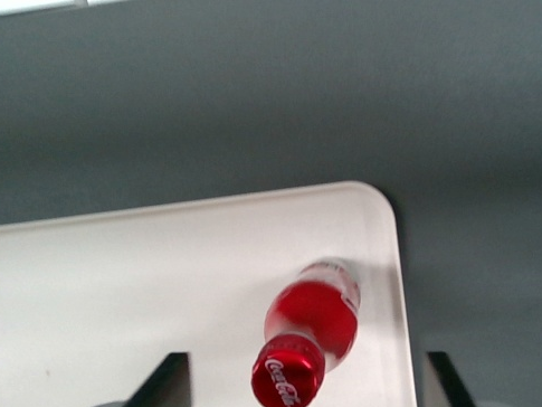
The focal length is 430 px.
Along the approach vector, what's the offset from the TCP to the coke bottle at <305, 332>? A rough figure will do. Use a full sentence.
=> The fingertips would draw even with the coke bottle at <305, 332> after a forward move of 7 centimetres.
